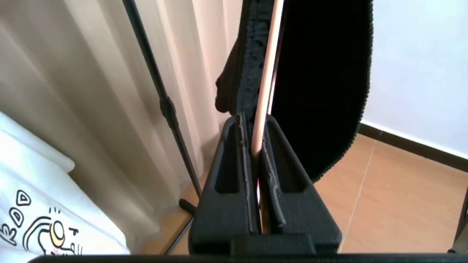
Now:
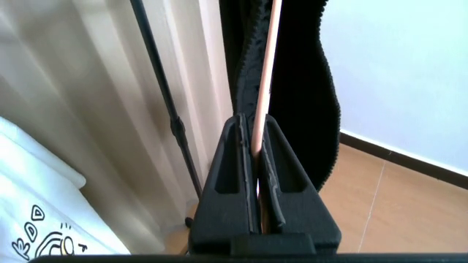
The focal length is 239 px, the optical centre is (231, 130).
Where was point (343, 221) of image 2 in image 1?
[334, 200]
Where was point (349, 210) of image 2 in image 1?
[339, 189]
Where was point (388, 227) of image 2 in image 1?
[377, 205]
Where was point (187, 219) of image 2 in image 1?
[181, 201]
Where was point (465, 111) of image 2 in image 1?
[456, 90]
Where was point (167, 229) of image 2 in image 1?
[160, 210]
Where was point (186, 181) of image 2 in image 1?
[179, 163]
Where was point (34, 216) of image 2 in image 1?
[20, 201]
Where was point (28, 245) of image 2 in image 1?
[14, 230]
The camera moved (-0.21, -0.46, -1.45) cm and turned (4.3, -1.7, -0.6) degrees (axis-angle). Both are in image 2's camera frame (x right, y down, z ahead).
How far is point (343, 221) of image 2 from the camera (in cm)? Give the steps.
Same point in image 1: (334, 200)
Lens distortion: small
Corrected for the turn = (334, 200) rotated by (-4.3, 1.7, 0.6) degrees = (344, 222)
Parallax in x = 344 - 343 = 1 px, too small to triangulate
Estimated depth ~ 121.4 cm
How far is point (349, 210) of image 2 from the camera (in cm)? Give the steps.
Same point in image 1: (339, 189)
Lens distortion: small
Corrected for the turn = (339, 189) rotated by (-4.3, 1.7, 0.6) degrees = (349, 211)
Parallax in y = 211 - 210 = 1 px, too small to triangulate
Estimated depth ~ 125.3 cm
